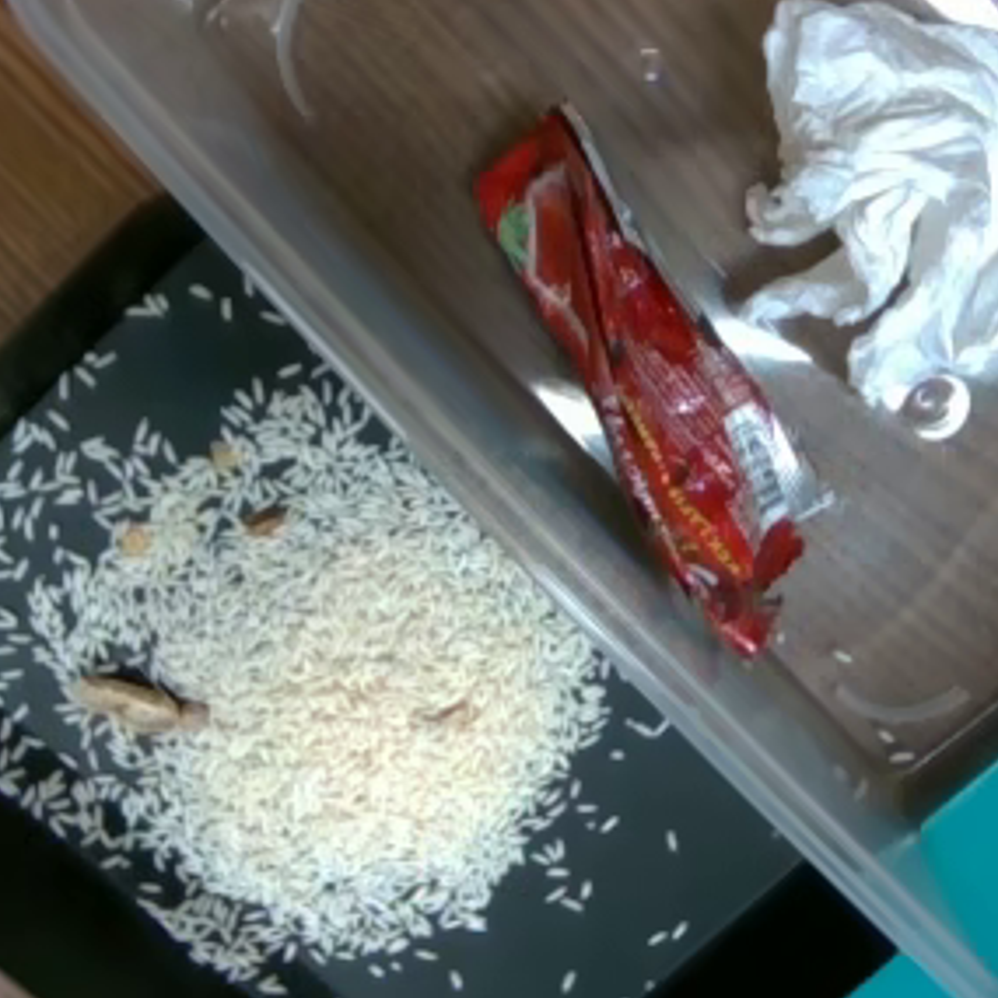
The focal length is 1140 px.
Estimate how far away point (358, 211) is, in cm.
29.8
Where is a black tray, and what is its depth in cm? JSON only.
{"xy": [782, 947], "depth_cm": 33.4}
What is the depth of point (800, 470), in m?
0.31
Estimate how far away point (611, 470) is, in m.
0.30
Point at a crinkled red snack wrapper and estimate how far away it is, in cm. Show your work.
Location: (712, 474)
Endpoints: (516, 149), (773, 578)
Size in pixels = sqrt((773 - 516)^2 + (578 - 149)^2) = 500 px
Real size ≈ 13.0 cm
Depth = focal length * real size / size in pixels = 1140 * 13.0 / 500 = 29.6 cm
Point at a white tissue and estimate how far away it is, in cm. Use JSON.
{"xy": [985, 183], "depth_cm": 24.6}
